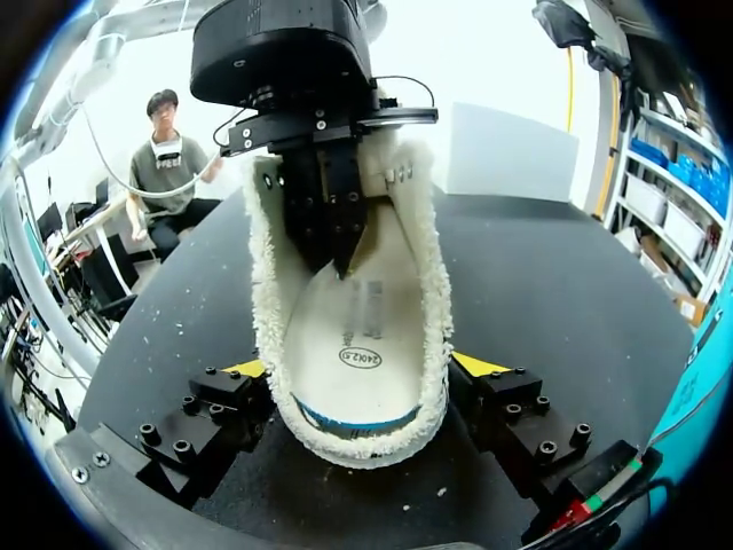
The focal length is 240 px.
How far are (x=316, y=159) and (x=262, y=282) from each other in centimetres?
7.7

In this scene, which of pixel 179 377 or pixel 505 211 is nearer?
pixel 179 377

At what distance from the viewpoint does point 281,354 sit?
0.265ft

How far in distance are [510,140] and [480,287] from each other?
0.272 m

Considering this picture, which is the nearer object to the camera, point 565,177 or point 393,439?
point 393,439

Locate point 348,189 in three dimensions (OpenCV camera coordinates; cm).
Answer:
(-1.0, -4.5, 12.8)

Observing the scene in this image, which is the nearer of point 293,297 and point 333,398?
point 333,398

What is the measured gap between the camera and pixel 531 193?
1.110 ft

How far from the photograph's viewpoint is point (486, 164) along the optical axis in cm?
30.7

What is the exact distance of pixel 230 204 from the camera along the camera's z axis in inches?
13.92

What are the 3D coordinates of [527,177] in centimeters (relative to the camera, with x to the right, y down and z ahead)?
(27.1, -15.9, 31.9)

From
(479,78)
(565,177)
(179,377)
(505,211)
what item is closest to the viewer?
(179,377)

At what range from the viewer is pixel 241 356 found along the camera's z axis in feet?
0.417

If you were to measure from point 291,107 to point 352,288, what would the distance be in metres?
0.107

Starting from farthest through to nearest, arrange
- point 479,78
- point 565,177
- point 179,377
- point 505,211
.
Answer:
1. point 479,78
2. point 565,177
3. point 505,211
4. point 179,377

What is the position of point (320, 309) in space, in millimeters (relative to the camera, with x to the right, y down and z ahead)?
(-24, 20, 120)

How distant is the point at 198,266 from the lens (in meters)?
0.207

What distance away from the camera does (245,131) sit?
0.110 meters

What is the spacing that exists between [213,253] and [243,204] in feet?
0.498

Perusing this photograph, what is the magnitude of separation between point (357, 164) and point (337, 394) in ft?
0.366

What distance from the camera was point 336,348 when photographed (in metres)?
0.099

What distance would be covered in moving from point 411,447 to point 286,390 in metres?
0.045

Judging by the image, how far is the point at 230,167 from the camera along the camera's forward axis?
137.2 centimetres
